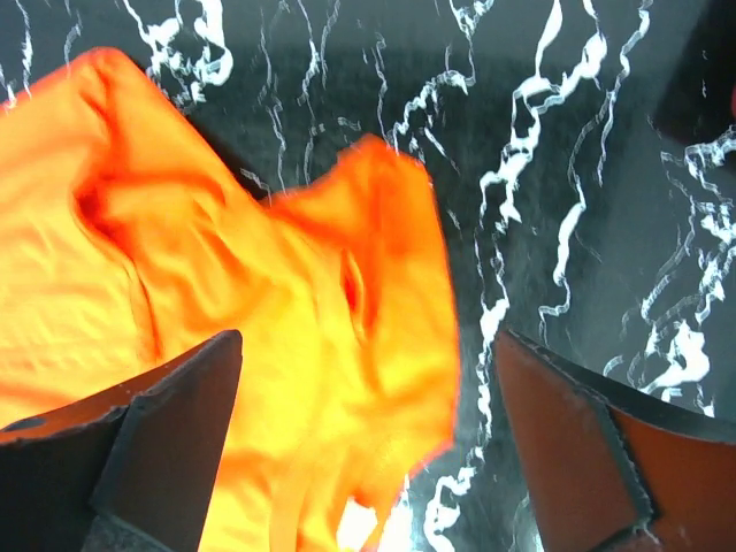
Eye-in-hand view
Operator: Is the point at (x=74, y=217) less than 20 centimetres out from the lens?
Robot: No
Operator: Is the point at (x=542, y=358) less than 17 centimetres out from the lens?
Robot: Yes
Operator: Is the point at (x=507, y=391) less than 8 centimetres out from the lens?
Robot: No
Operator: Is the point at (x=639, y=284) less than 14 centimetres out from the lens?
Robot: No
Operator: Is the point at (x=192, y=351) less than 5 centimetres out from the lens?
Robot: No
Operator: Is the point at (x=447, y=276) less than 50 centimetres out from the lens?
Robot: Yes
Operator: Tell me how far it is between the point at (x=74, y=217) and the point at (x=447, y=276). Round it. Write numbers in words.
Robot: Twenty-four centimetres
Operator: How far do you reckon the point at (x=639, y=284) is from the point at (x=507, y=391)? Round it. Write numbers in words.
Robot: Nineteen centimetres
